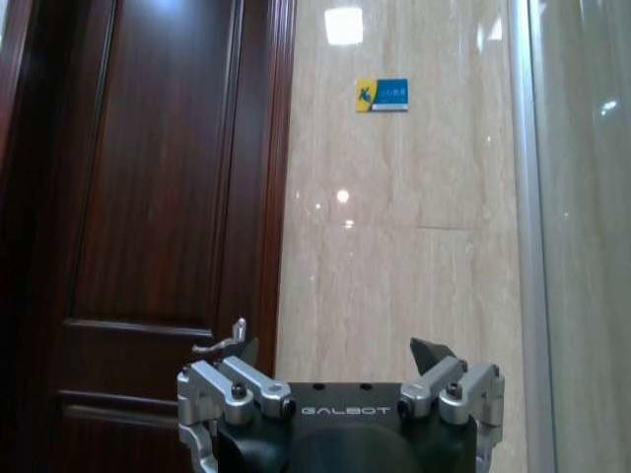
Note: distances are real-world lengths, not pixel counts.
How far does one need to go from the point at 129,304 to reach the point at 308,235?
20.65 inches

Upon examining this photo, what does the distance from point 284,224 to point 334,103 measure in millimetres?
251

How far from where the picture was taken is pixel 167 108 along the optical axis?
0.95m

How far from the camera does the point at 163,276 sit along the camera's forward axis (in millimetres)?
867

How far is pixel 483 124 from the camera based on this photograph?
72.6 centimetres

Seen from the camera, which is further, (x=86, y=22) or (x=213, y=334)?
(x=86, y=22)

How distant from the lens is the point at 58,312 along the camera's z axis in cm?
88.6

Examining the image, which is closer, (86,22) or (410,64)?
(410,64)

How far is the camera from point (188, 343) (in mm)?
825

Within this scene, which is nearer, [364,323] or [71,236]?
[364,323]

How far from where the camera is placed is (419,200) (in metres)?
0.72

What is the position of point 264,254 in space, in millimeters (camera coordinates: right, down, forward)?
(-122, 22, 720)

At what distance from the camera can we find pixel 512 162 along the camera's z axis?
705 millimetres

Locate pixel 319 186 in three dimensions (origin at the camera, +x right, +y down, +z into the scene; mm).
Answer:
(2, -96, 748)

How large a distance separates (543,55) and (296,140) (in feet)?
1.84

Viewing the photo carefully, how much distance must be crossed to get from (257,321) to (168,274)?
33.1cm

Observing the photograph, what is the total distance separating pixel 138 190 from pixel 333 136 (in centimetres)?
58.0

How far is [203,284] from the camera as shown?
84.7 cm

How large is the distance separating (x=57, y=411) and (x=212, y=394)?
99.7 centimetres

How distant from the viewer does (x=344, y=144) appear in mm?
757

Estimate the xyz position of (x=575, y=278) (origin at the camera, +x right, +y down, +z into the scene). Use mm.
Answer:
(484, 52, 602)
